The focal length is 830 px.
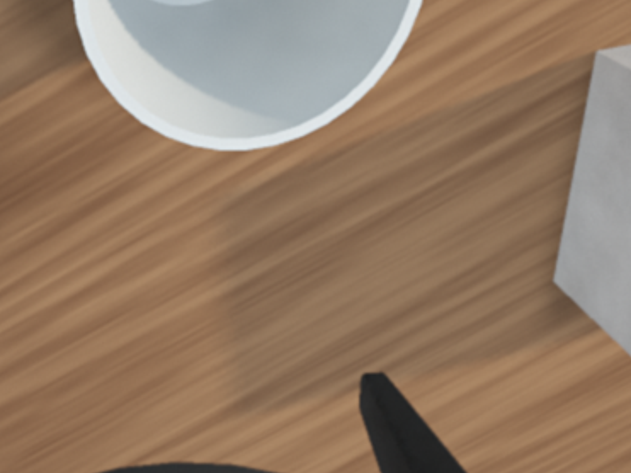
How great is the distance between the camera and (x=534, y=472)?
1.543ft

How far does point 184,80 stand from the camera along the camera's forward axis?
22.3cm

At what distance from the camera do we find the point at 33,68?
25.6 centimetres

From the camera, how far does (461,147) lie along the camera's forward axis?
33.5cm

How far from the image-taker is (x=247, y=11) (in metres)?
0.25

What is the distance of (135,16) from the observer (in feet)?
0.77

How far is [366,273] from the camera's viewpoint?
353 millimetres

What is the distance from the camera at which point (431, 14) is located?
0.981ft
